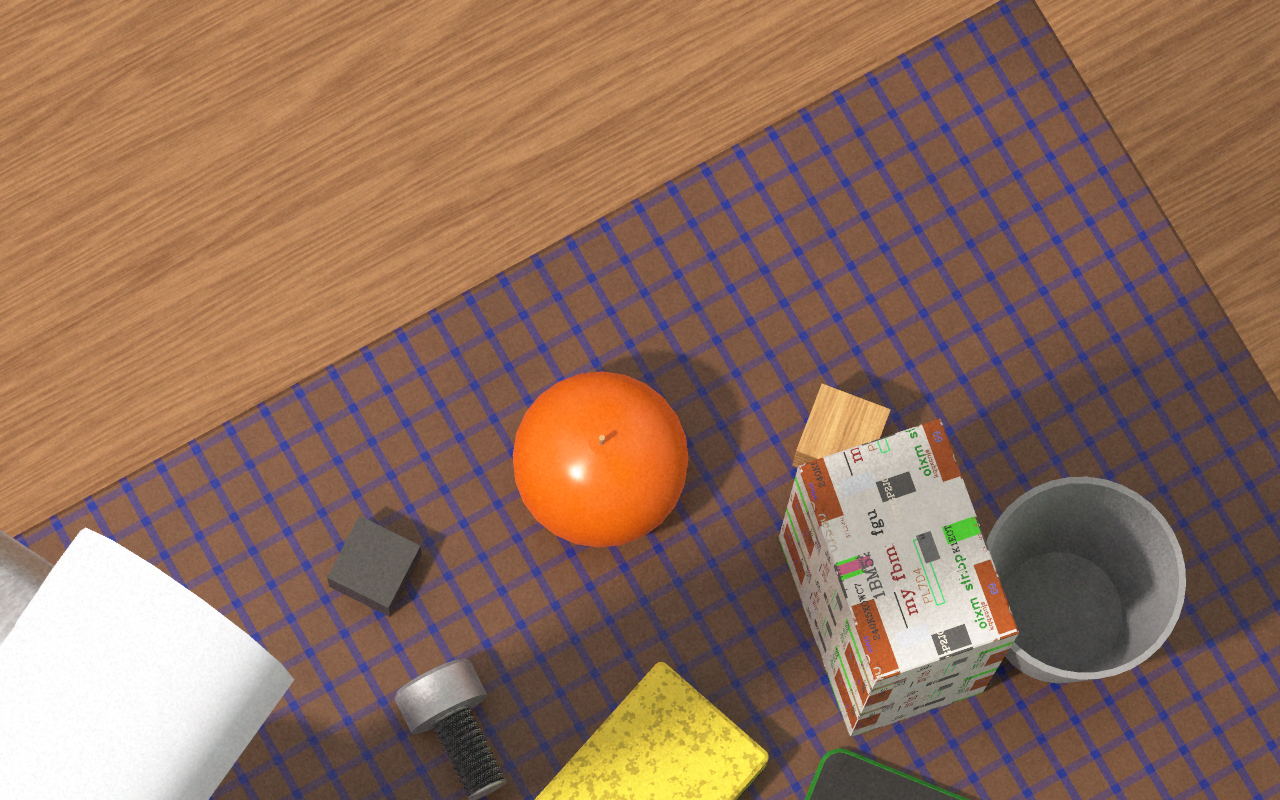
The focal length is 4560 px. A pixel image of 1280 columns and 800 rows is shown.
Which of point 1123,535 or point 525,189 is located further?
point 525,189

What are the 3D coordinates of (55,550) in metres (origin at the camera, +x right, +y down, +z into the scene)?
(-0.266, 0.069, 2.075)

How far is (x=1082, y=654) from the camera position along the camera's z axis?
2070mm

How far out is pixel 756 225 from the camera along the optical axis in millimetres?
2115

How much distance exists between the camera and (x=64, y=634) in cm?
122.5

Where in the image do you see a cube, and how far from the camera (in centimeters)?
(839, 425), 206.1 centimeters

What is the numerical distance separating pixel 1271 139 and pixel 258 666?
196.7 centimetres

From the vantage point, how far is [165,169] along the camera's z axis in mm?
3090

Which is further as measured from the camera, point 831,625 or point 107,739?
point 831,625

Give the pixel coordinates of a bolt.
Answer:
(453, 722)

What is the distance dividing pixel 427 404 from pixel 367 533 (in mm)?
74

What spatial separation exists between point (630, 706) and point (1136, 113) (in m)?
1.179

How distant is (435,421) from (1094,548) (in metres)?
0.307

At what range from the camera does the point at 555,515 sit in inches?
79.88

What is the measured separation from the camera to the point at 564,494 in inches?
79.53

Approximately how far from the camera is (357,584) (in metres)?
2.050

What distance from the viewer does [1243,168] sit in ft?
10.192

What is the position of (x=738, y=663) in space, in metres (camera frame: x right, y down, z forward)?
(0.045, 0.120, 2.070)

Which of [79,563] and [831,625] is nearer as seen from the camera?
[79,563]
